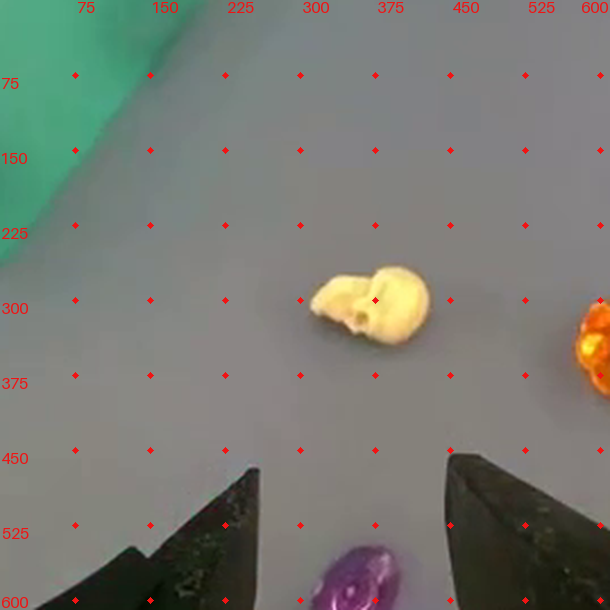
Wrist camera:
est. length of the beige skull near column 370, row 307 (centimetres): 2.6
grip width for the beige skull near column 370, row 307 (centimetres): 1.4
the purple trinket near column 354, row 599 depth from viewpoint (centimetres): 14.2
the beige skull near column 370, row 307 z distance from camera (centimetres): 15.6
